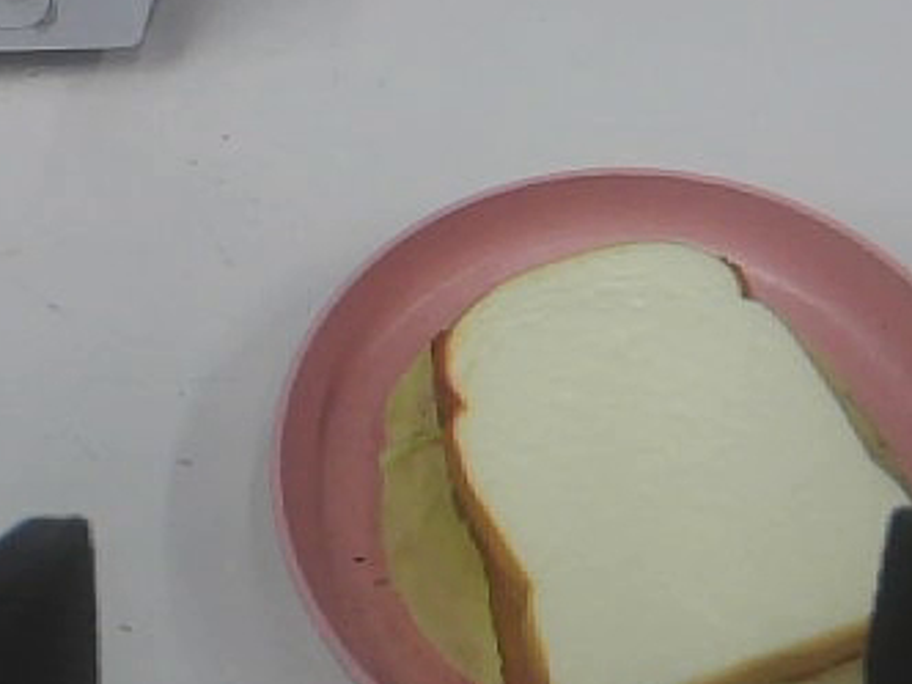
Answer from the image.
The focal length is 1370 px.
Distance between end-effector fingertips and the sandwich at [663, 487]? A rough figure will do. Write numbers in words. twenty-four centimetres
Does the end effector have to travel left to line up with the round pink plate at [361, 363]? yes
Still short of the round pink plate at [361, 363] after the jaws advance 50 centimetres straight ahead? no
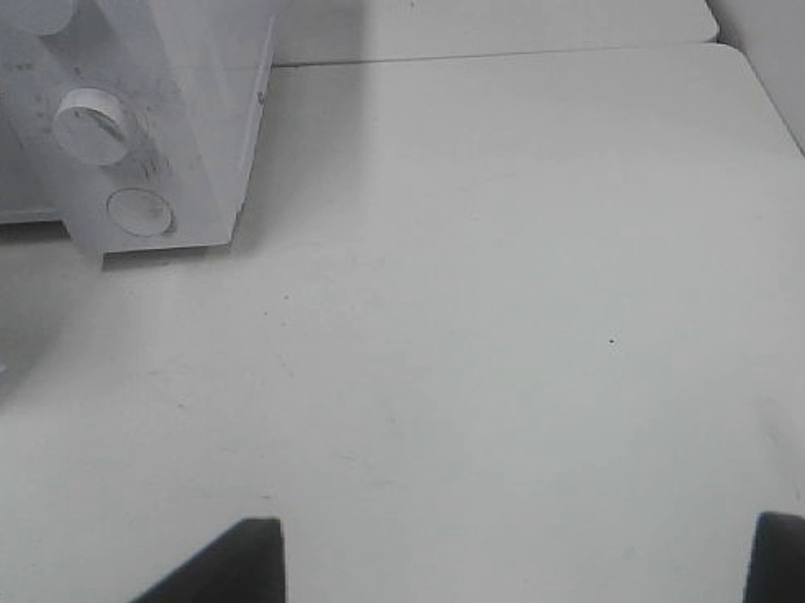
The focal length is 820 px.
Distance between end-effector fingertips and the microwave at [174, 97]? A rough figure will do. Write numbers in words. forty centimetres
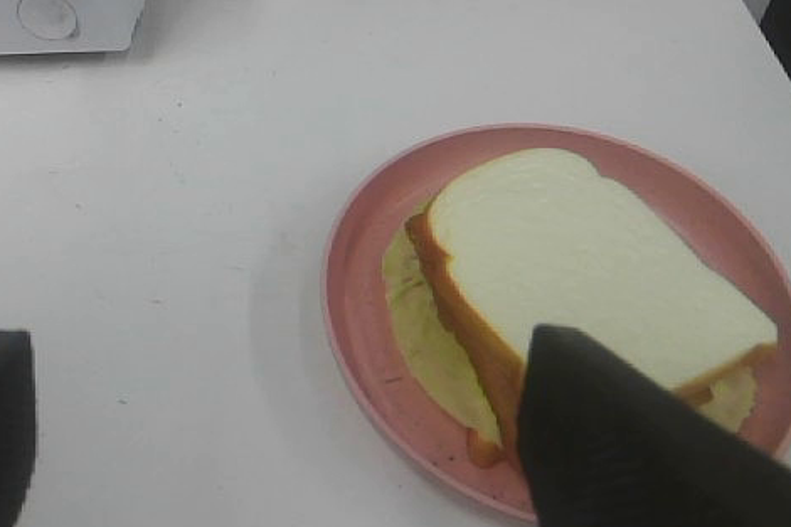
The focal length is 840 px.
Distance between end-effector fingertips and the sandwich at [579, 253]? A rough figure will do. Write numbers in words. twenty-seven centimetres
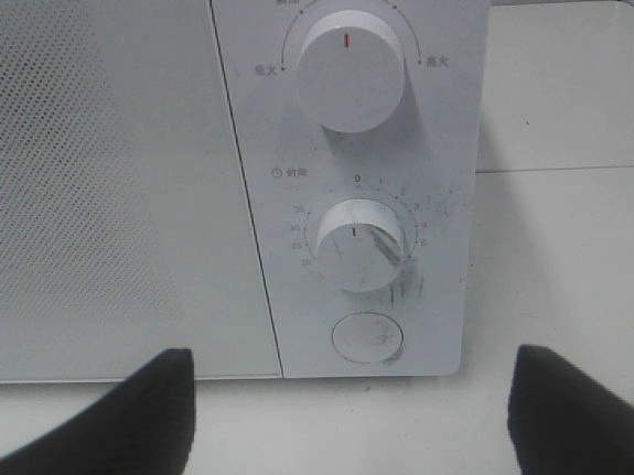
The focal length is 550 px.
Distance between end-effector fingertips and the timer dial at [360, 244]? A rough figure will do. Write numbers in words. eleven centimetres
